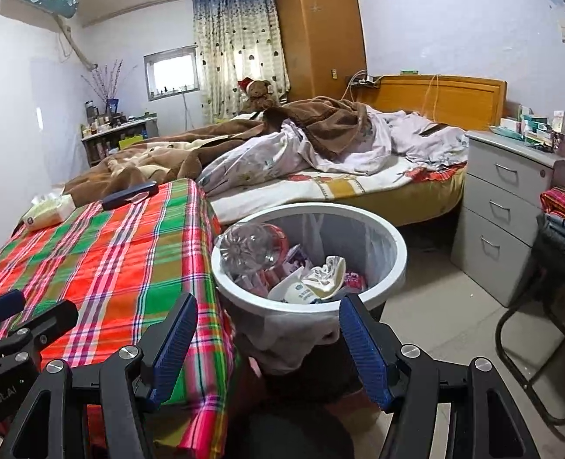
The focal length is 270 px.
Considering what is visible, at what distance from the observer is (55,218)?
1.601 ft

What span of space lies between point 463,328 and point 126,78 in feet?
10.733

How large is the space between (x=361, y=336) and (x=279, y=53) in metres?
2.933

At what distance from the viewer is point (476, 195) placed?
0.820m

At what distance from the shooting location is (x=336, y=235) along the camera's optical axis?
0.425 m

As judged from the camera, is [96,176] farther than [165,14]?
No

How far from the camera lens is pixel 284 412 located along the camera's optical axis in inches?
9.87

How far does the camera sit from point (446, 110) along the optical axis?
1190 mm

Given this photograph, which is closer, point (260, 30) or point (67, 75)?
point (67, 75)

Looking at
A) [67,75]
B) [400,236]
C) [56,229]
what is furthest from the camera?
[67,75]

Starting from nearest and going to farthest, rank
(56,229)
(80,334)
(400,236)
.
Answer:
(80,334)
(400,236)
(56,229)

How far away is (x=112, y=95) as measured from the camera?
215.4cm

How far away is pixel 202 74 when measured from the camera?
234.7 centimetres

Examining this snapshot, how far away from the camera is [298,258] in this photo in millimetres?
401

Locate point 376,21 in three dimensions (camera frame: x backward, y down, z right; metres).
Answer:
(-1.604, -1.682, 0.793)

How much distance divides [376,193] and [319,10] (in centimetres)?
191.8

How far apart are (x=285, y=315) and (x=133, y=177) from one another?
73.2 centimetres

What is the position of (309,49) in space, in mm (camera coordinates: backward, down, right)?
(-1837, -1462, 240)

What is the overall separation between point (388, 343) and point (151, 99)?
9.938 feet

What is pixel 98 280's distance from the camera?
0.294m

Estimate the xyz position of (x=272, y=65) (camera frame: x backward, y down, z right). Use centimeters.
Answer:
(-243.7, -171.0, -8.5)

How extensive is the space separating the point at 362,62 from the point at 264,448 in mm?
2548

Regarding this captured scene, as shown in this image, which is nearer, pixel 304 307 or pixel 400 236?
pixel 304 307
